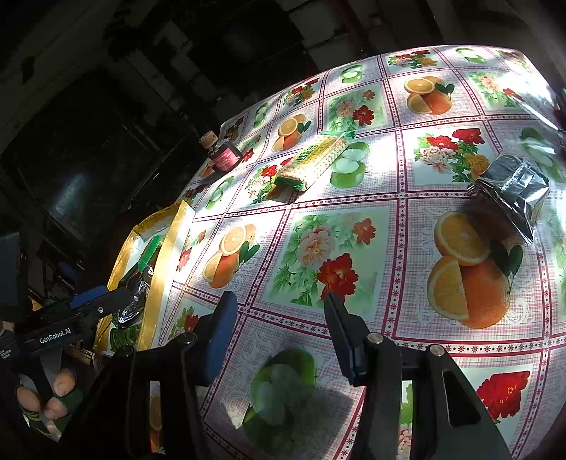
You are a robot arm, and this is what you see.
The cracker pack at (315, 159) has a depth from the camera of 23.6 centimeters.
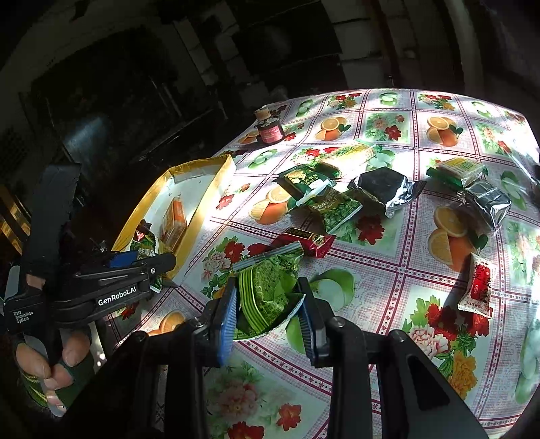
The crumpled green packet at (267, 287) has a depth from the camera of 11.3 centimeters.
